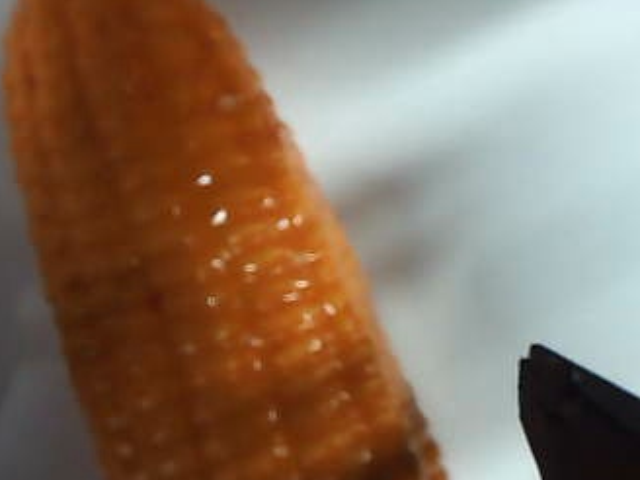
Find the distance between the spot at 162,311 and the corn seen at 227,377.
1.3 cm
closest to cam between the spot at 162,311 and the spot at 518,233?
the spot at 162,311
How far from the spot at 71,135 is the spot at 518,233?
9.4 cm
Say whether the spot at 432,473 is located less than 6.7 cm from the camera that shot this.
no
Judging from the image, how far is the spot at 281,71 from the spot at 432,473?
7.5 cm
From the camera's point of view, is the corn seen at 227,377 more than 22 cm away?
no
